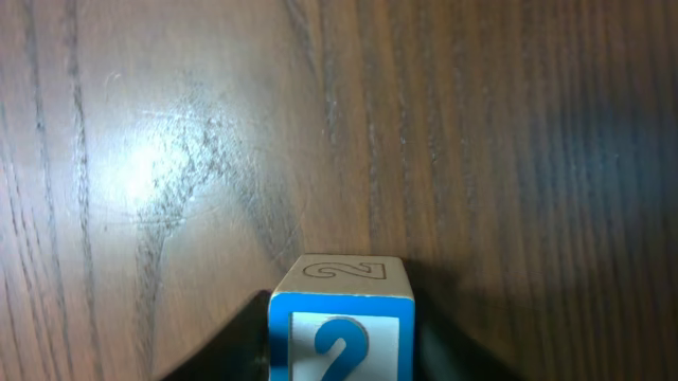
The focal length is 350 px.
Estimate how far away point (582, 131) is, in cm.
9.0
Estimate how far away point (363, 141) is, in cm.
9.6
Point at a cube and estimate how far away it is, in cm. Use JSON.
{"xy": [342, 297], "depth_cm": 7.2}
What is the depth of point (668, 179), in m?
0.089
